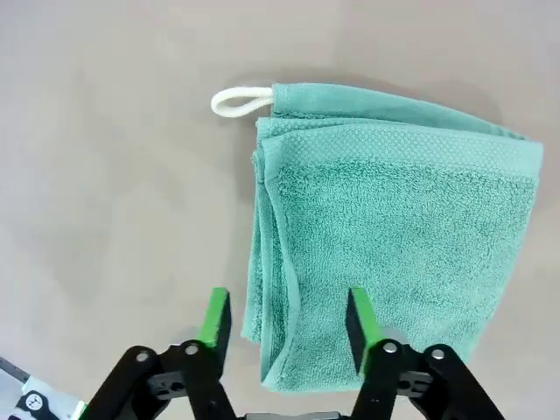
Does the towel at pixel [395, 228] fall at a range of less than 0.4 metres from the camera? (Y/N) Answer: Y
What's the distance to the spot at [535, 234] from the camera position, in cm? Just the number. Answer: 18.9
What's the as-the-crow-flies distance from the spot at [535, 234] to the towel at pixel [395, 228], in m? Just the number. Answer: 0.137
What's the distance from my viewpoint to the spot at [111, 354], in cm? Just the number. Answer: 26.5
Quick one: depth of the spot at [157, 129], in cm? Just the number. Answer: 17.5
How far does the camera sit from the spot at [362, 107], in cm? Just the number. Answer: 14.7
